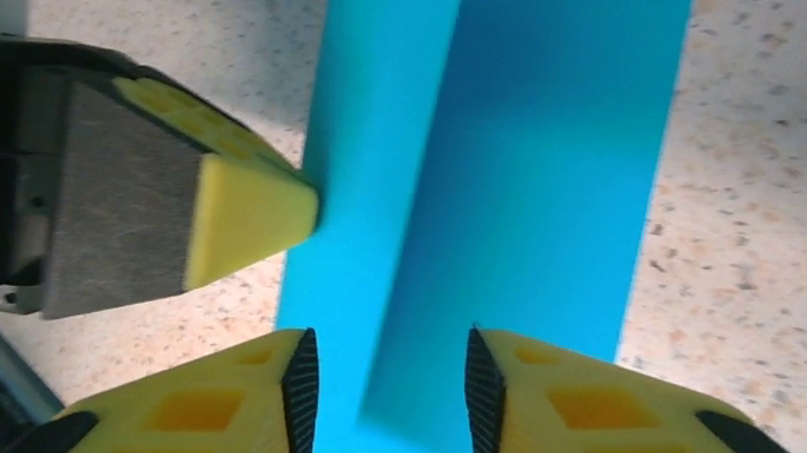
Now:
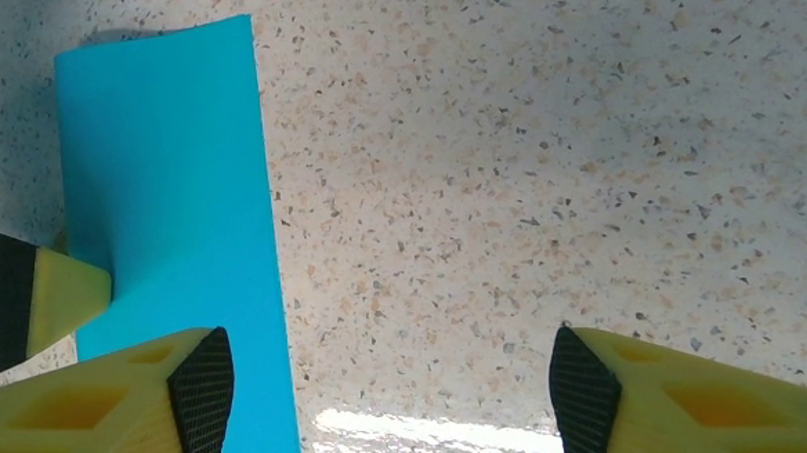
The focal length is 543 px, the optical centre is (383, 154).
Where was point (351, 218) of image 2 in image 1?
[771, 303]
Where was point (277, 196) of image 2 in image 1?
[655, 230]
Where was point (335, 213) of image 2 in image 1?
[743, 285]
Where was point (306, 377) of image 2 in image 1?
hidden
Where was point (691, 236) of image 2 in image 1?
out of view
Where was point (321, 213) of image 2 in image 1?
[721, 277]
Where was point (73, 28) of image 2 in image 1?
out of view
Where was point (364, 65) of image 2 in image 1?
out of view
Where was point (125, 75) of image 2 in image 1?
[465, 2]
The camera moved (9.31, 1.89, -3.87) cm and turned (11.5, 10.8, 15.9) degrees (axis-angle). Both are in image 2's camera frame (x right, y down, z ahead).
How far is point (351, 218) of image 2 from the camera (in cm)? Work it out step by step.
Match in image 1: (771, 303)
Lens distortion: small
With the camera's turn undone = (771, 303) rotated by (-11.5, -10.8, -15.9) degrees = (687, 307)
Shift in x = 687 - 351 = 336 px
Pixels from centre = 687 - 383 = 304 px
Depth = (focal length · move right - pixels from centre · move ahead) / shift = (543 · 9.31 - 304 · (-3.87)) / 336 = (5055.33 - (-1176.48)) / 336 = 6231.81 / 336 = 18.5 cm
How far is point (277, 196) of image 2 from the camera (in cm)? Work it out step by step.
Match in image 1: (655, 230)
Lens distortion: small
With the camera's turn undone = (655, 230) rotated by (-11.5, -10.8, -15.9) degrees = (569, 272)
Shift in x = 569 - 277 = 292 px
Pixels from centre = 569 - 383 = 186 px
Depth = (focal length · move right - pixels from centre · move ahead) / shift = (543 · 9.31 - 186 · (-3.87)) / 292 = (5055.33 - (-719.82)) / 292 = 5775.15 / 292 = 19.8 cm
